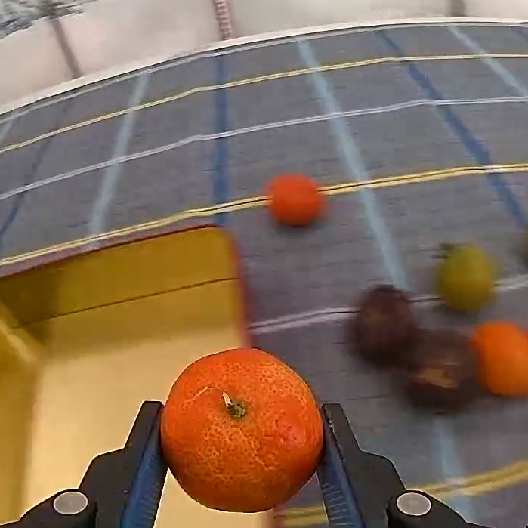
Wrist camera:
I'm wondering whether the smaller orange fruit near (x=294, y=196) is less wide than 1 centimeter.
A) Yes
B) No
B
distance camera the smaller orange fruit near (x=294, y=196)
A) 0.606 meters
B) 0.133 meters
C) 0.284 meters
C
